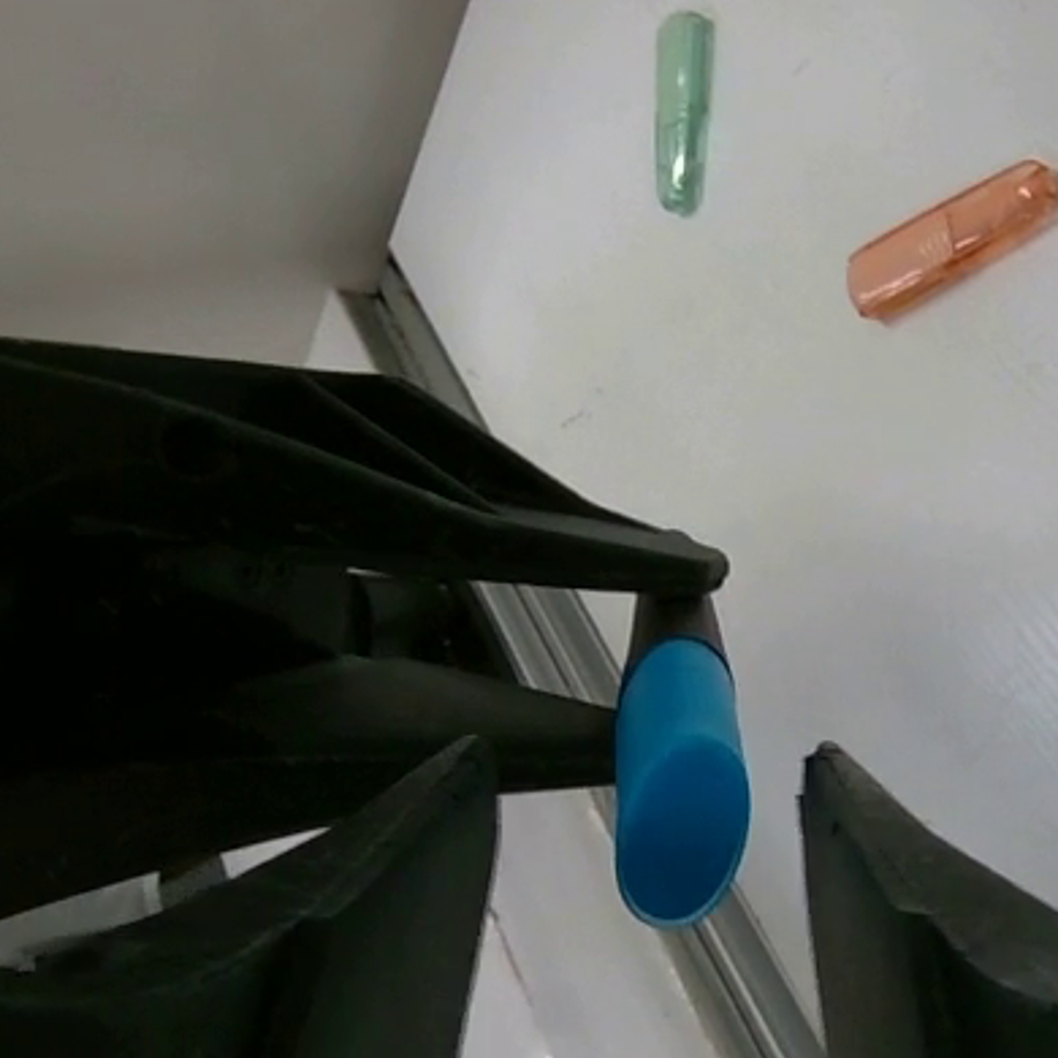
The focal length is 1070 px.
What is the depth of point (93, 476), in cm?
13.3
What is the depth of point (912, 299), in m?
0.397
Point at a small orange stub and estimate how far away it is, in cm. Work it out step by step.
Position in the image: (950, 240)
Edge pixels: (939, 205), (975, 269)
Apparent size = sqrt((975 - 939)^2 + (269 - 205)^2) = 73 px
Actual size ≈ 2.6 cm
Distance = focal length * actual size / apparent size = 1070 * 2.6 / 73 = 38.1 cm
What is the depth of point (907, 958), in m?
0.075
